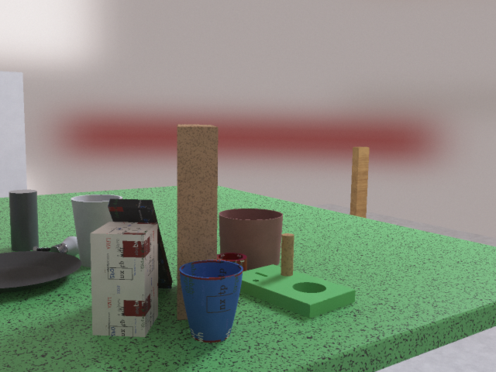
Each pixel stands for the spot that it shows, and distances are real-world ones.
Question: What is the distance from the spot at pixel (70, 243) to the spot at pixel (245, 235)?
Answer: 0.250 meters.

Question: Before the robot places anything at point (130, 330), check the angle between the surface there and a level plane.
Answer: 90 degrees.

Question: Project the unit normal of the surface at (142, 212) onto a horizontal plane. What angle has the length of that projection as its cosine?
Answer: 41 degrees.

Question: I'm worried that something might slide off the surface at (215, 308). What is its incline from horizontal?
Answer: 80 degrees.

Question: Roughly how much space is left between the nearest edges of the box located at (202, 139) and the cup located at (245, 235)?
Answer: 0.072 meters.

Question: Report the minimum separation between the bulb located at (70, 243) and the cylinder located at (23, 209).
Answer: 0.057 meters.

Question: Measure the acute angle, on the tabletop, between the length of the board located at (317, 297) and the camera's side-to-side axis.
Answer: 48 degrees.

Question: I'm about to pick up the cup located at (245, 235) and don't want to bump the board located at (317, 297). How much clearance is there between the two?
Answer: 0.027 meters.

